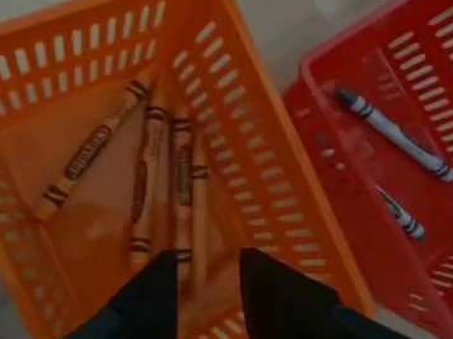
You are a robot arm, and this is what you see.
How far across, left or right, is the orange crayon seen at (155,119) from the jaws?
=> Left: 2.0 cm.
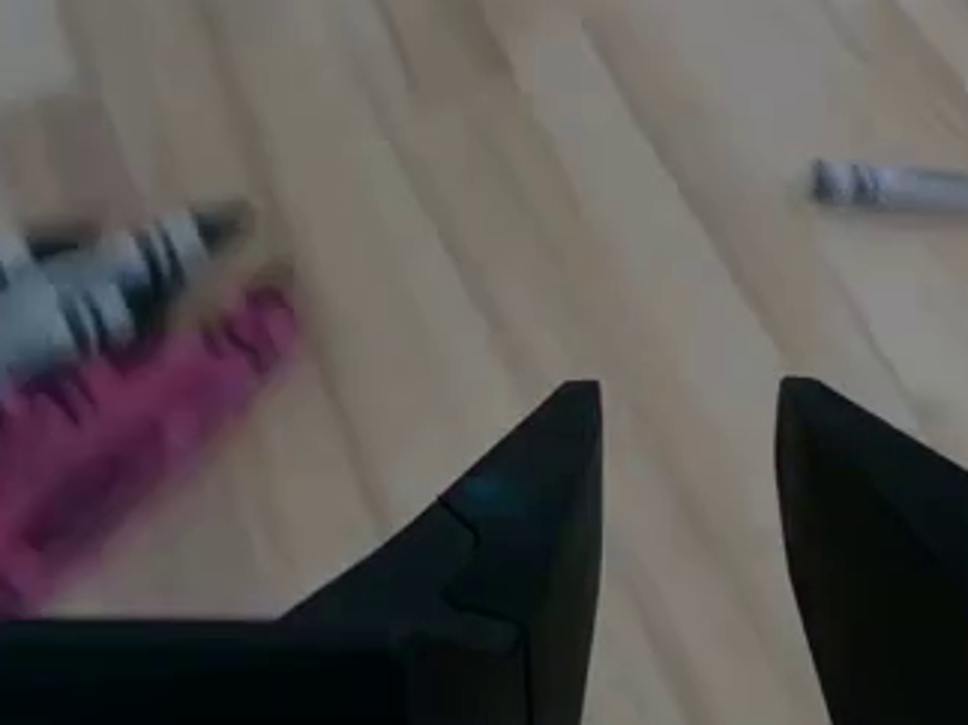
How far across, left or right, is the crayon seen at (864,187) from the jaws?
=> Right: 5.7 cm.
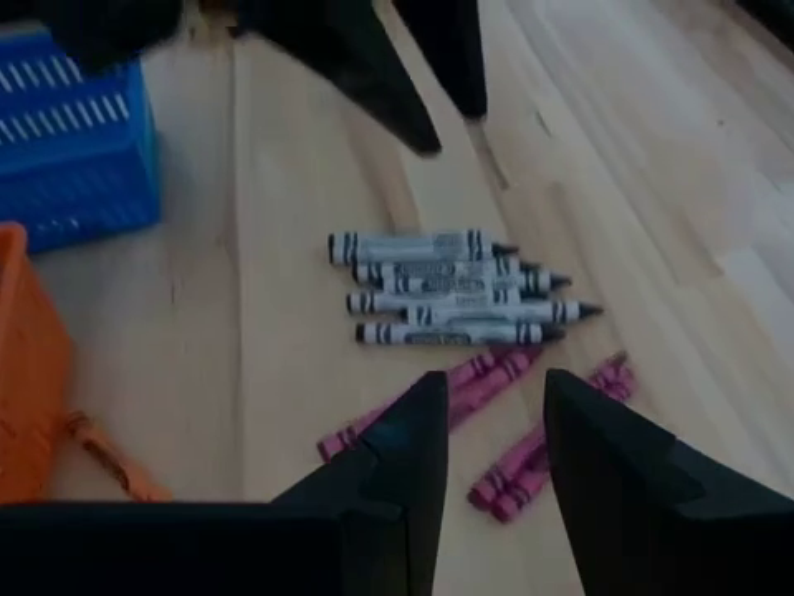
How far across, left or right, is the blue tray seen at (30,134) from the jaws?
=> Left: 25.0 cm.
